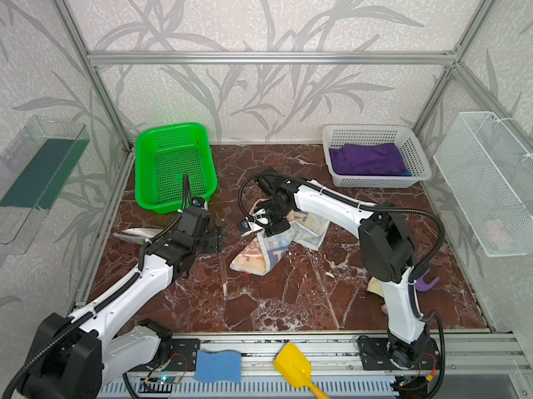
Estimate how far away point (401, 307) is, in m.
0.595
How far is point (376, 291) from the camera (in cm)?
83.4
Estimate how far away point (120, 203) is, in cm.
106.1
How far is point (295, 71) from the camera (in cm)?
103.4
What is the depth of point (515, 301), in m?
0.779
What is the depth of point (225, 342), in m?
0.785
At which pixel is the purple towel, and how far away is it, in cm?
(382, 158), 115.2 cm
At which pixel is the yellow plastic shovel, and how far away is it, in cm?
(292, 364), 72.9 cm
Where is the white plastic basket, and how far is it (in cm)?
(402, 136), 117.1 cm
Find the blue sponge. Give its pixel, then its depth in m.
(211, 365), 0.713 m
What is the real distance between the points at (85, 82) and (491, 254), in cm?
128.0
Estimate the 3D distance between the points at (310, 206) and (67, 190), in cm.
74.4
